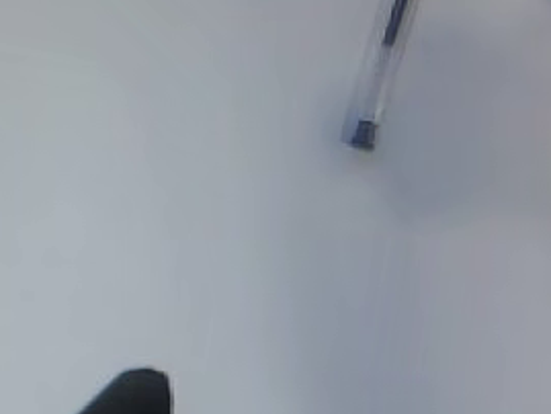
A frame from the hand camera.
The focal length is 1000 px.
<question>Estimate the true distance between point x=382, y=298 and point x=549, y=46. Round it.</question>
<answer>My estimate is 4 inches.</answer>
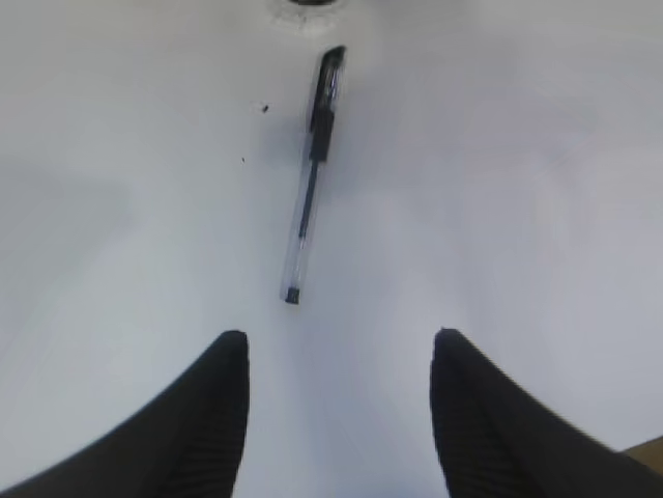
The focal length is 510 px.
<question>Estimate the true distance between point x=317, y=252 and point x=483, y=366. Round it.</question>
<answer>My estimate is 8 inches.</answer>
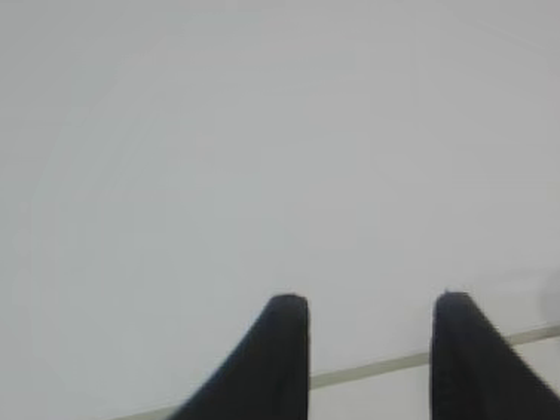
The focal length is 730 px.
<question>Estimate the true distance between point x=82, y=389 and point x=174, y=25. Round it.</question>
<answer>My estimate is 17 inches.</answer>
